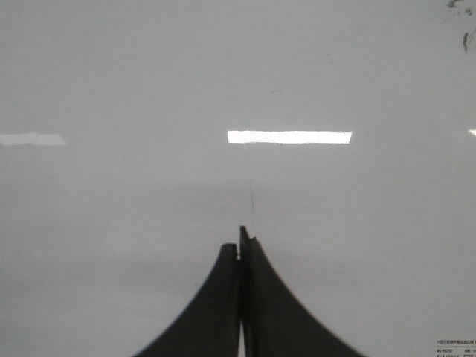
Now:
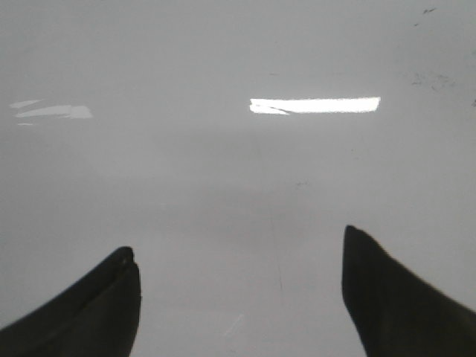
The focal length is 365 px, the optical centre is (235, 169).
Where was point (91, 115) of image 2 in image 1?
[45, 20]
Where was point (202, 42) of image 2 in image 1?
out of view
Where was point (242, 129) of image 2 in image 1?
[210, 32]
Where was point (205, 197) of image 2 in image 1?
[169, 108]
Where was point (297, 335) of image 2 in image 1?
hidden
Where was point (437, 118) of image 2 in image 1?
[411, 20]
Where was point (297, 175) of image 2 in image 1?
[269, 82]
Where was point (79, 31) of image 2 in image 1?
out of view
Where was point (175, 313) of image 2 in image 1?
[132, 244]
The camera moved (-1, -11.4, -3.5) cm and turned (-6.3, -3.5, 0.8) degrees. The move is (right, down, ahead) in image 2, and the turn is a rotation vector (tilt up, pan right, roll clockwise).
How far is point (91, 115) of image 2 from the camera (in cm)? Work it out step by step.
In image 1: (45, 20)
Lens distortion: small
Without the rotation = (45, 20) rotated by (6.3, 3.5, -0.8) degrees = (61, -21)
Parallax in y = -21 − 115 = -136 px
Pixels from centre = -21 − 169 = -190 px
Depth = (focal length × move down − pixels from centre × move ahead) / parallax = (365 × (-11.4) − (-190) × (-3.5)) / (-136) = (-4161 − 665) / (-136) = -4826 / (-136) = 35.5 cm
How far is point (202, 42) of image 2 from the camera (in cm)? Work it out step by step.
In image 1: out of view, so can't triangulate
Estimated depth ≈ 33.1 cm
